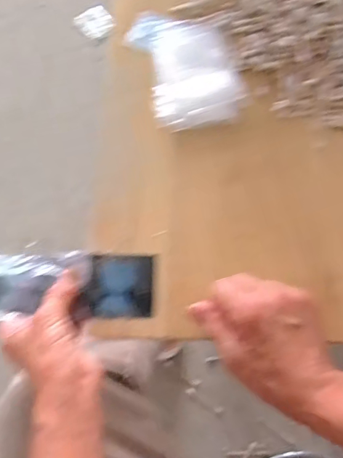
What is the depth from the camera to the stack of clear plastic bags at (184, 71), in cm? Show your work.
Edge pixels: (151, 12), (197, 127)
Physical size across the line of sight: about 13.8 cm
Apparent size = sqrt((197 - 151)^2 + (127 - 12)^2) = 124 px
Focal length: about 460 px
Distance = focal length * physical size / apparent size = 460 * 13.8 / 124 = 51.2 cm
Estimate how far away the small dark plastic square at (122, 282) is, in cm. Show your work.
Edge pixels: (122, 255), (122, 318)
Physical size across the line of sight: about 6.0 cm
Apparent size = 318 - 255 = 63 px
Distance = focal length * physical size / apparent size = 460 * 6.0 / 63 = 43.8 cm
